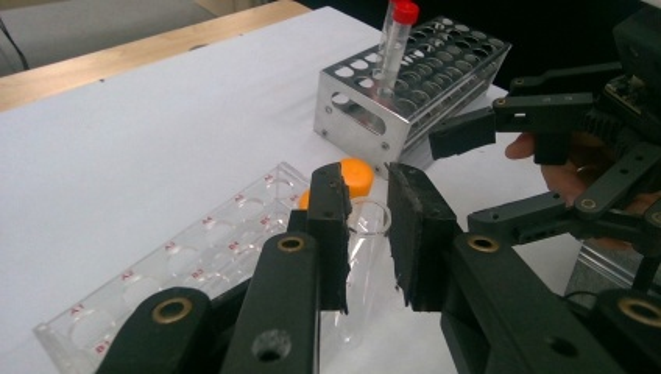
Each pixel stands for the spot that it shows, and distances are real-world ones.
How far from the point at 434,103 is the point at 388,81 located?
0.047 meters

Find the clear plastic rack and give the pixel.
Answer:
(194, 257)

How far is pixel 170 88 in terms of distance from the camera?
1.287 feet

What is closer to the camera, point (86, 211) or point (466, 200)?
point (86, 211)

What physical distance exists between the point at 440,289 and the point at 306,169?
0.260m

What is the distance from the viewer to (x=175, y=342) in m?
0.052

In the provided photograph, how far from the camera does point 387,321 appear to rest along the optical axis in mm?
244

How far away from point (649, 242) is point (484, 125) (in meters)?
0.096

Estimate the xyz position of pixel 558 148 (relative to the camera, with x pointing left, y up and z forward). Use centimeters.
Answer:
(-14.0, 2.4, 20.6)

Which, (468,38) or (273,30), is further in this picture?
(273,30)

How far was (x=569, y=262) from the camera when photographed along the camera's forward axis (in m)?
0.303

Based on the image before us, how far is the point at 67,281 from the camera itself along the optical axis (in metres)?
0.233

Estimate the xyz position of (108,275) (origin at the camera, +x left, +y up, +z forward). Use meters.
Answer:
(0.159, -0.063, 0.240)

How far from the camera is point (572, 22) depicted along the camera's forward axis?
29.69 inches

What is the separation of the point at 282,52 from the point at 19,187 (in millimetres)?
338

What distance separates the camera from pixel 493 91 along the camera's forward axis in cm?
47.5

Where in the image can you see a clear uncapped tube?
(362, 265)

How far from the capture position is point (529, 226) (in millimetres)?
152
